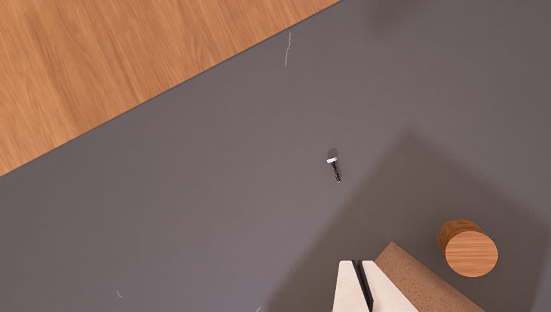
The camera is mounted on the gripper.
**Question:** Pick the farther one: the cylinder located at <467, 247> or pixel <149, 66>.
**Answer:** pixel <149, 66>

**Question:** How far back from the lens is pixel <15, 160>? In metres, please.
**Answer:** 1.122 metres, roughly.

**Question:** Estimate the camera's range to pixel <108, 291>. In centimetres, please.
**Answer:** I'd say 31.1 centimetres.

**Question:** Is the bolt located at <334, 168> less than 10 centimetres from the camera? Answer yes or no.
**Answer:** no

